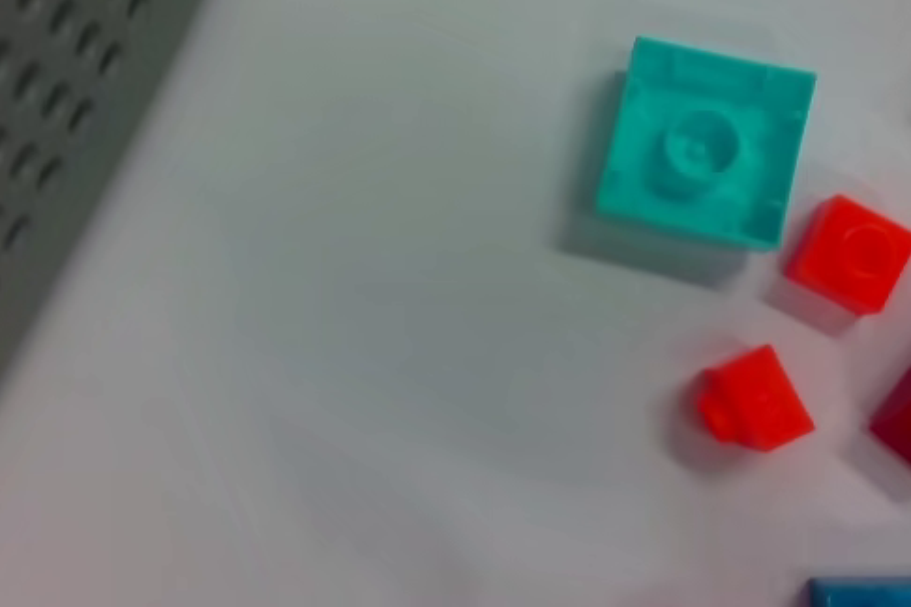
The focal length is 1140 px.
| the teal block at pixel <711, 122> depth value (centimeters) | 20 |
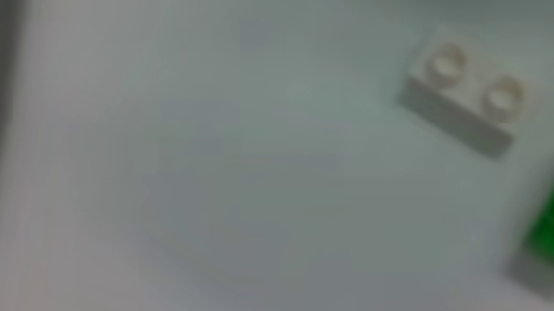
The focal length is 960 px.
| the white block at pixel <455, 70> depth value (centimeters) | 24 |
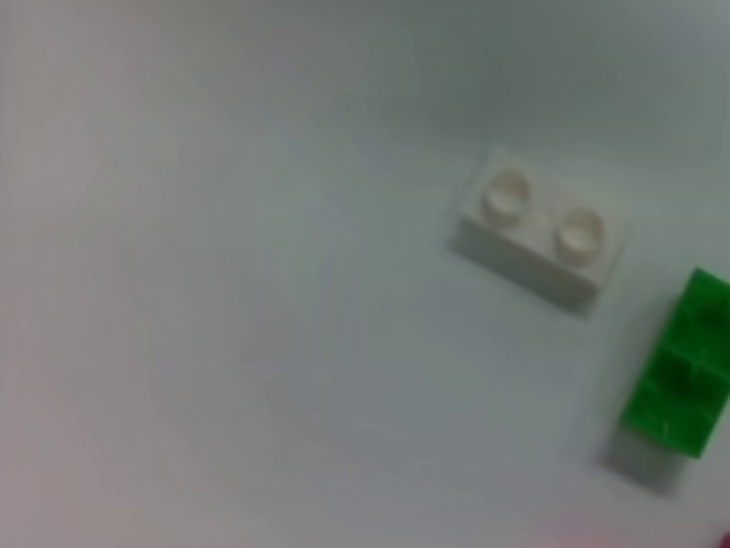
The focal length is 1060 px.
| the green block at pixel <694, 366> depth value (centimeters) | 20 |
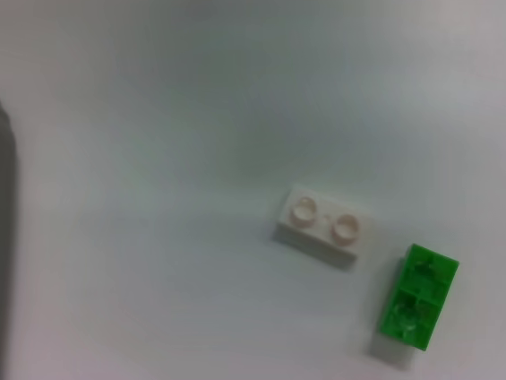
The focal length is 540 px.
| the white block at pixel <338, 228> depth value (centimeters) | 19 |
